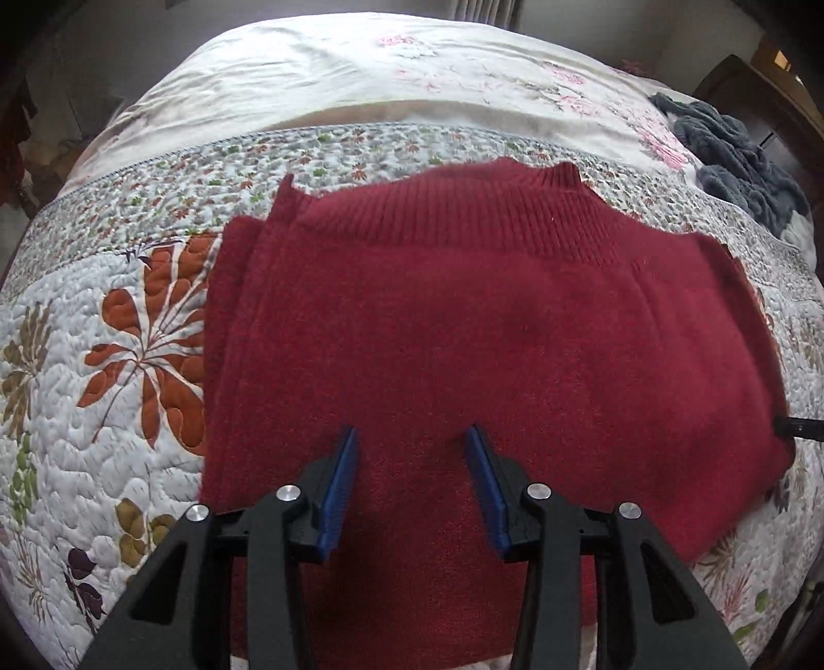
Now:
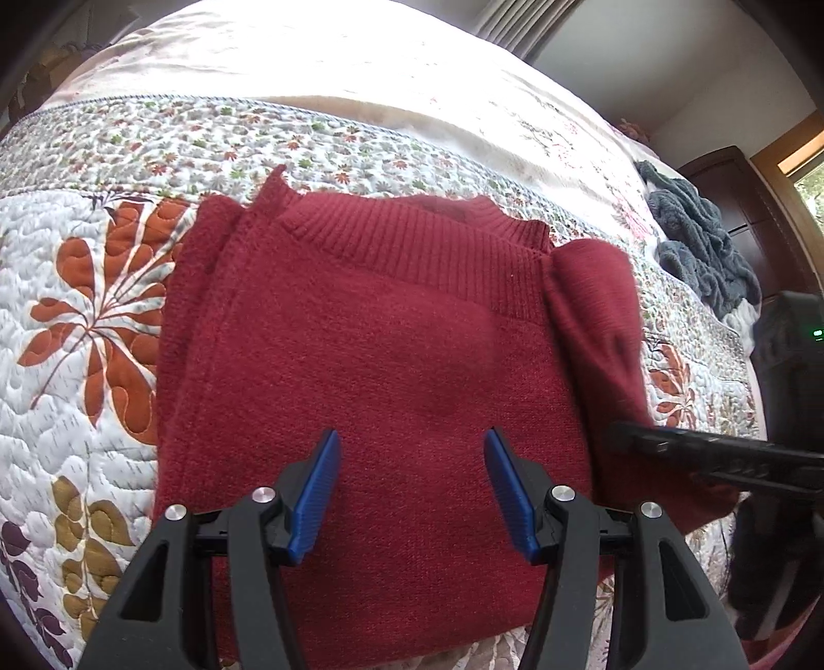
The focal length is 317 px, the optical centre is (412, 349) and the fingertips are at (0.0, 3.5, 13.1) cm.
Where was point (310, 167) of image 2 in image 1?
[325, 174]
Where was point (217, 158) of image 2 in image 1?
[234, 190]
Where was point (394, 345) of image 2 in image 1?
[434, 309]
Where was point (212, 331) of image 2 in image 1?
[244, 331]
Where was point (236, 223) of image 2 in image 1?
[258, 235]
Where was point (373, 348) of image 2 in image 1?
[412, 316]
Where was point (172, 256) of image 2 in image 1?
[208, 282]
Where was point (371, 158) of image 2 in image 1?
[383, 151]
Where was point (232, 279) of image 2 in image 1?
[258, 281]
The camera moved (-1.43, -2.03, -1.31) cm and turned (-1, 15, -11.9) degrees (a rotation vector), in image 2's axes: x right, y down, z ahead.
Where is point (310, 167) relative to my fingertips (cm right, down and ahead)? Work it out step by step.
In image 1: (325, 174)
Lens distortion: large, but it has little effect on this depth
Corrected for the turn = (325, 174) rotated by (1, -15, 11.9) degrees = (271, 124)
Disparity in y = 124 − 167 = -43 px
Pixels from centre = 124 − 349 = -225 px
Depth = (focal length × move down − pixels from centre × move ahead) ÷ disparity = (317 × (-2.03) − (-225) × (-1.31)) ÷ (-43) = (-643.51 − 294.75) ÷ (-43) = -938.26 ÷ (-43) = 21.8 cm
Right of the camera ≈ -8.4 cm
Down from the camera ≈ -14.9 cm
Offset = (right, down, depth) − fingertips = (-8.4, -14.9, 21.8) − (0.0, 3.5, 13.1) = (-8.4, -18.4, 8.7) cm
Would closing now pinch that exact spot? no
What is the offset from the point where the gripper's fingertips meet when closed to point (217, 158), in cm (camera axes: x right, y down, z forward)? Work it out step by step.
In image 1: (234, 190)
Lens distortion: too large to triangulate
Depth by eye ≈ 17.8 cm
Right of the camera ≈ -15.2 cm
Down from the camera ≈ -14.9 cm
Offset = (right, down, depth) − fingertips = (-15.2, -14.9, 17.8) − (0.0, 3.5, 13.1) = (-15.2, -18.4, 4.7) cm
Would closing now pinch that exact spot? no
